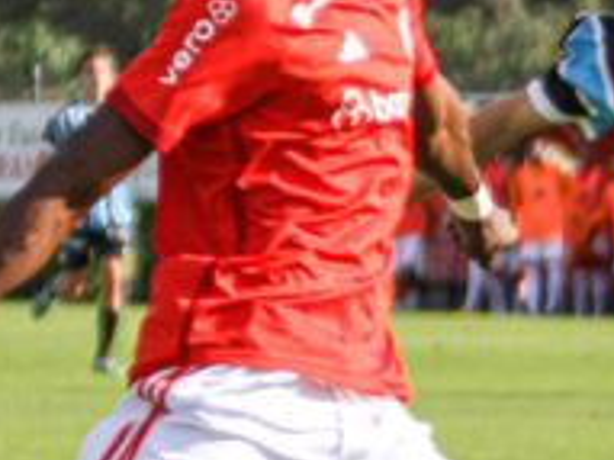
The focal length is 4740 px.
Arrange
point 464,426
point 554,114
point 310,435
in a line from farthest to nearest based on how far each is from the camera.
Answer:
point 464,426 → point 554,114 → point 310,435

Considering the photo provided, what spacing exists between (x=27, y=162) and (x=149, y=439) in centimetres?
4142

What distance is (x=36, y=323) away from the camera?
41.5m

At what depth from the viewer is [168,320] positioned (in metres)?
8.33

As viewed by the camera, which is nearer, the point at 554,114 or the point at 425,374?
the point at 554,114

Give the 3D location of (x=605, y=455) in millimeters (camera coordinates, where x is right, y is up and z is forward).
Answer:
(1427, -1074, 22584)

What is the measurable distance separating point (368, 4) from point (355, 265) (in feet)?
1.52

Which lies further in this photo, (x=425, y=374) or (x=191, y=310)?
(x=425, y=374)

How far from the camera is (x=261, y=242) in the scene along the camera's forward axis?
8.33 metres

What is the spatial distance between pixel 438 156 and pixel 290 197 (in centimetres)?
84

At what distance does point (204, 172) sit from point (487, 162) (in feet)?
7.00

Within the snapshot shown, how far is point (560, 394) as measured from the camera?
28.9 meters

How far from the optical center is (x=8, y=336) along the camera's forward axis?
3833cm

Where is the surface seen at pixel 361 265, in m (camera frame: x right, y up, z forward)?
(0.10, -0.06, 8.41)

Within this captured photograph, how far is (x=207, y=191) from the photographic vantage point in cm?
836

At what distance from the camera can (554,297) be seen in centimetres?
4632

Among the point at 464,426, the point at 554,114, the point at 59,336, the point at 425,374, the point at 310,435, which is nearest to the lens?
the point at 310,435

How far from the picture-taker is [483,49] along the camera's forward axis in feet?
224

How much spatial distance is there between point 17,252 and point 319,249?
0.56 m

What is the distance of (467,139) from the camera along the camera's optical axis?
9192 millimetres

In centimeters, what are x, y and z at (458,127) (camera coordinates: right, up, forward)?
(29, 20, 907)

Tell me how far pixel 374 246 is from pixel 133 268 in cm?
4050

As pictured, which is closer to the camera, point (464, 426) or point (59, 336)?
point (464, 426)
